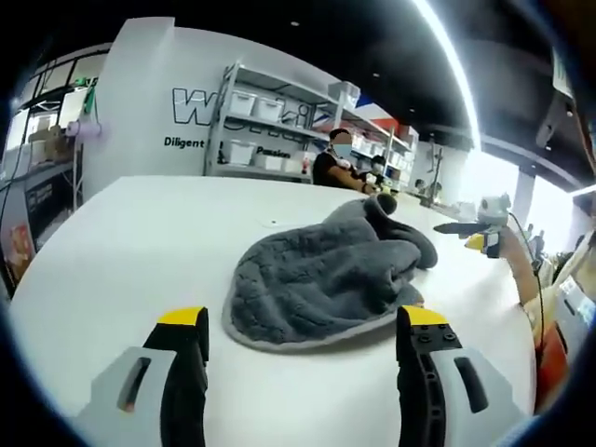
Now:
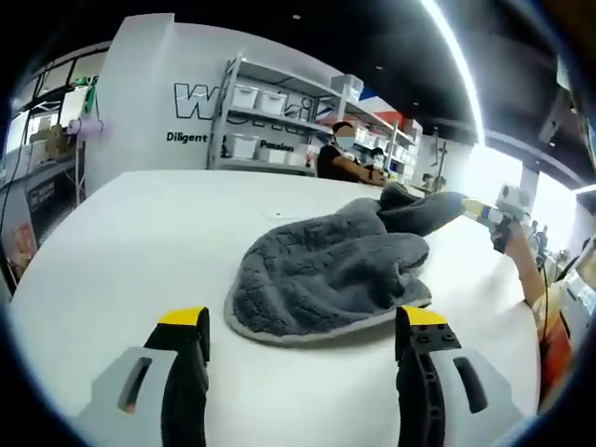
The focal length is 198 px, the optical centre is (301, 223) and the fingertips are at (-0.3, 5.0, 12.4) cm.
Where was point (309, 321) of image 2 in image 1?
[305, 329]
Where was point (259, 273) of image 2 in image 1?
[256, 282]
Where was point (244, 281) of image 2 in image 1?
[241, 290]
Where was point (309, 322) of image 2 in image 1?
[305, 330]
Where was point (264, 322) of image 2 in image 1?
[263, 331]
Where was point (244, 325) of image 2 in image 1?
[243, 334]
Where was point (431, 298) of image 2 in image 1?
[423, 302]
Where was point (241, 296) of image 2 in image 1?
[239, 305]
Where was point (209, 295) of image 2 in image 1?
[207, 303]
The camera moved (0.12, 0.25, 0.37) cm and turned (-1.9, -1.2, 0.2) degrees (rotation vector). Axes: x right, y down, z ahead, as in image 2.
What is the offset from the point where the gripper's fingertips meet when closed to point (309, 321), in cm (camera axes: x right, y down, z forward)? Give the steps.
Match in image 1: (305, 329)
Lens distortion: small
Corrected for the turn = (305, 329) rotated by (1.9, 1.2, -0.2) degrees = (309, 321)
Shift in x = 309 − 309 = 0 px, too small to triangulate
Estimated depth ≈ 14.8 cm
Right of the camera ≈ 0.7 cm
Down from the camera ≈ 8.1 cm
From the fingertips = (right, down, depth) − fingertips = (0.7, 8.1, 14.8) − (-0.3, 5.0, 12.4) = (1.0, 3.1, 2.4) cm
If I closed now, would that point be between the fingertips? no
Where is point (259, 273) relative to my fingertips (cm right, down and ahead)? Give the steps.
Match in image 1: (256, 282)
Lens distortion: small
Corrected for the turn = (256, 282) rotated by (1.9, 1.2, -0.2) degrees = (261, 275)
Shift in x = 261 − 259 = 2 px, too small to triangulate
Estimated depth ≈ 18.4 cm
Right of the camera ≈ -4.1 cm
Down from the camera ≈ 4.8 cm
From the fingertips = (right, down, depth) − fingertips = (-4.1, 4.8, 18.4) − (-0.3, 5.0, 12.4) = (-3.8, -0.2, 6.0) cm
If I closed now, would that point be between the fingertips? no
